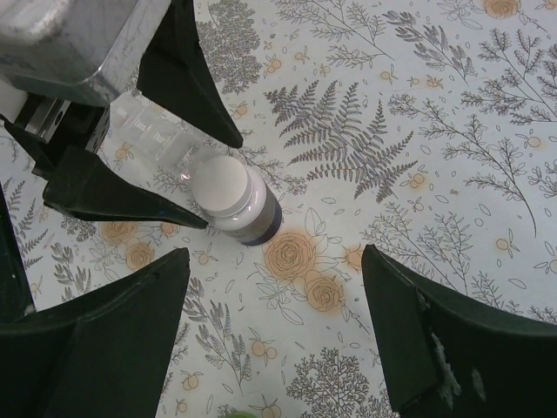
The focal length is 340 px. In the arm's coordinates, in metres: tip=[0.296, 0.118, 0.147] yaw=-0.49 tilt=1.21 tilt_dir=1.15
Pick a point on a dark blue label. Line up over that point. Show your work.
Dark blue label: pixel (266, 230)
Spot straight below the gripper: (310, 289)
Error right in the image: about -0.030 m
Error up in the image: about 0.044 m
Image right, in the arm's axes = (cos(yaw), sin(yaw)) = (cos(-0.49), sin(-0.49)) = (0.882, -0.471)
Image up, in the arm's axes = (-sin(yaw), cos(yaw)) = (0.471, 0.882)
Move = error right * image right + error up * image up = -0.030 * (0.882, -0.471) + 0.044 * (0.471, 0.882) = (-0.006, 0.053) m
Target = tip + move = (0.296, 0.118) + (-0.006, 0.053) = (0.290, 0.171) m
Length of the move = sqrt((-0.006)^2 + 0.053^2) = 0.053 m
Lined up to begin with (within 0.02 m)? 0.053 >= 0.02, so no
